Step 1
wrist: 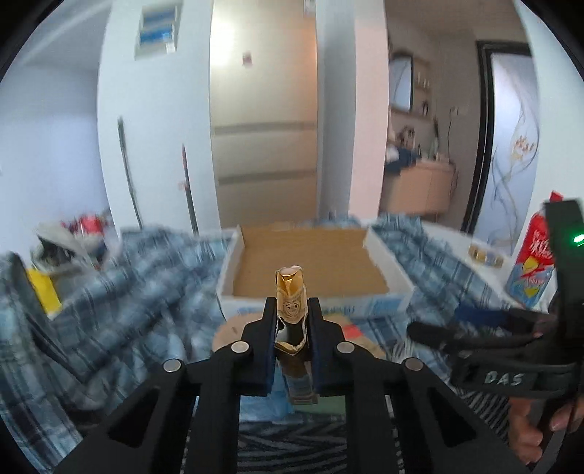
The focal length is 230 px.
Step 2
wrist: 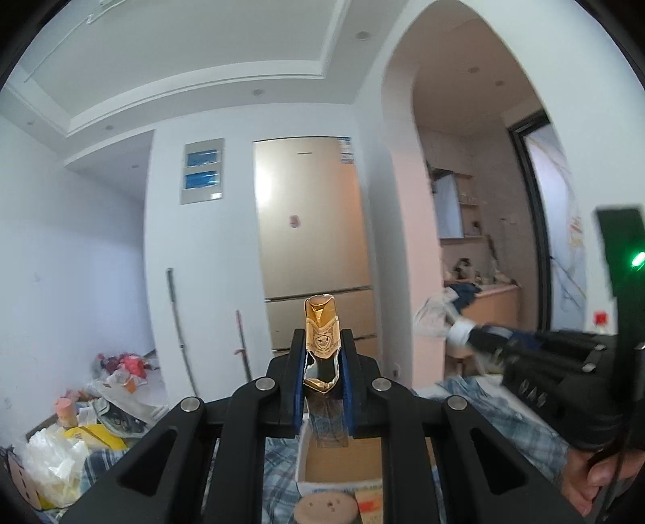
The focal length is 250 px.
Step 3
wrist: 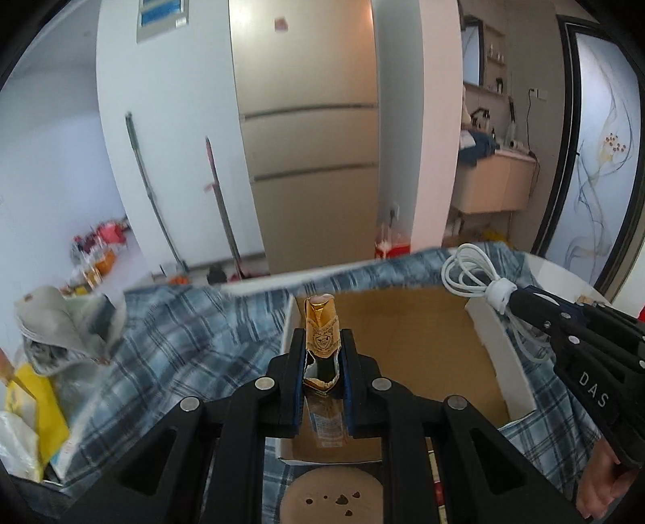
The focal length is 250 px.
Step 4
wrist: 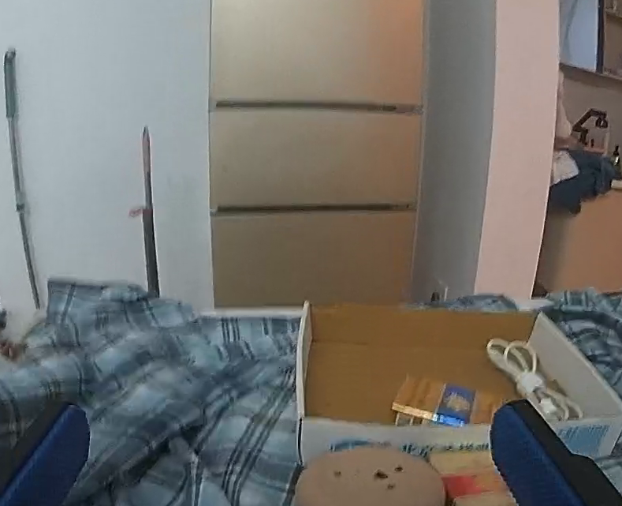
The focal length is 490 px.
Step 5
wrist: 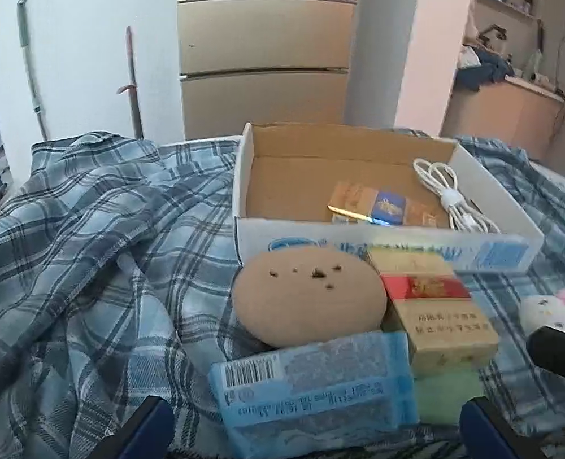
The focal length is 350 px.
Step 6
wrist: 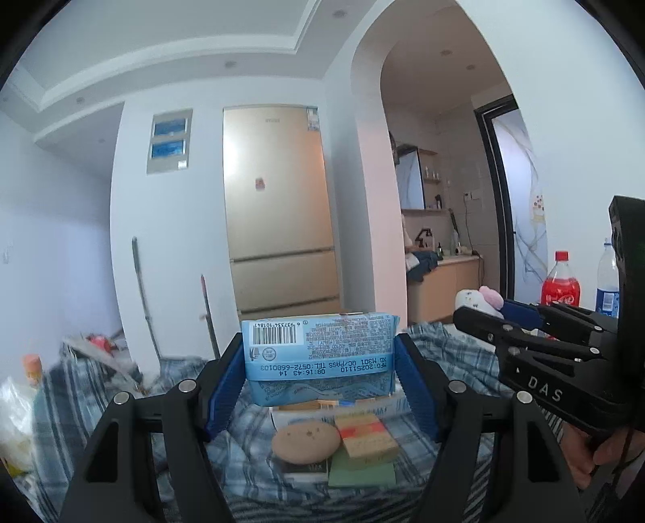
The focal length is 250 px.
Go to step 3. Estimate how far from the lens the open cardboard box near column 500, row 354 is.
0.214 m

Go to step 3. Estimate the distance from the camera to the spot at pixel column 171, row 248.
1.443 m

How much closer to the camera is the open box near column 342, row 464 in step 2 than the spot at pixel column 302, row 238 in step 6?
0.860 m

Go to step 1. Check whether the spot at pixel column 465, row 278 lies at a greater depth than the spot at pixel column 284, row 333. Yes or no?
yes

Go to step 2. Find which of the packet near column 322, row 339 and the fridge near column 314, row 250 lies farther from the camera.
the fridge

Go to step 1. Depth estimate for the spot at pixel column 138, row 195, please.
1.325 m

